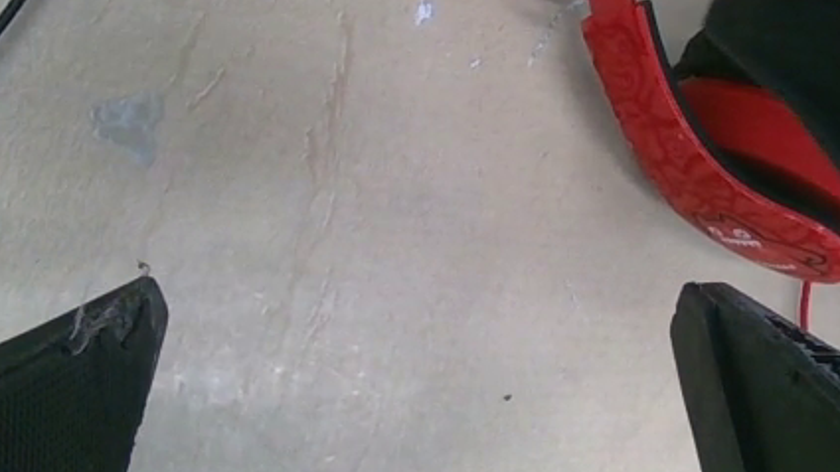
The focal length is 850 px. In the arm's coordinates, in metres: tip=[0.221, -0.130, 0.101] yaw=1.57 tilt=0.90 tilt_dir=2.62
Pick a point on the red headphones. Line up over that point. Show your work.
Red headphones: at (738, 168)
Going straight down, the gripper lands at: (266, 223)
Error right in the image ≈ 0.116 m
Error up in the image ≈ 0.014 m
Image right, in the arm's axes = (cos(yaw), sin(yaw)) = (cos(1.57), sin(1.57)) = (0.001, 1.000)
Image up, in the arm's axes = (-sin(yaw), cos(yaw)) = (-1.000, 0.001)
Move = error right · image right + error up · image up = 0.116 · (0.001, 1.000) + 0.014 · (-1.000, 0.001) = (-0.014, 0.116) m
New position = tip + move = (0.221, -0.130) + (-0.014, 0.116) = (0.207, -0.014) m
Distance to move = √((-0.014)² + 0.116²) = 0.117 m
Already lined up (within 0.02 m)? 0.117 ≥ 0.02, so no
